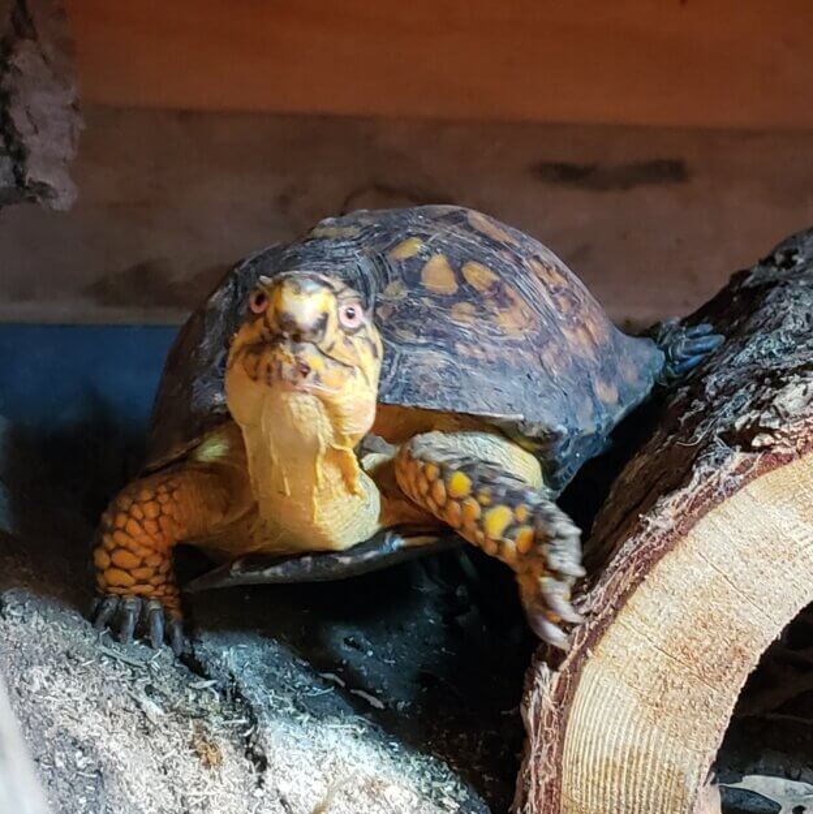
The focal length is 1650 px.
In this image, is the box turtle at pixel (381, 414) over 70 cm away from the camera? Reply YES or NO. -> NO
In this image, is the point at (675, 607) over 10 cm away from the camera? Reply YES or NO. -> YES
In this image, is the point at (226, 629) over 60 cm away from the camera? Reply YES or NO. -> NO
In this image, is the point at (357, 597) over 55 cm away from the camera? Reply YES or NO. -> NO
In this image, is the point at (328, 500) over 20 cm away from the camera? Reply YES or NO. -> YES
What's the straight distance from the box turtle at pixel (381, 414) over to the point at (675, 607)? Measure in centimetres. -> 8.3 cm
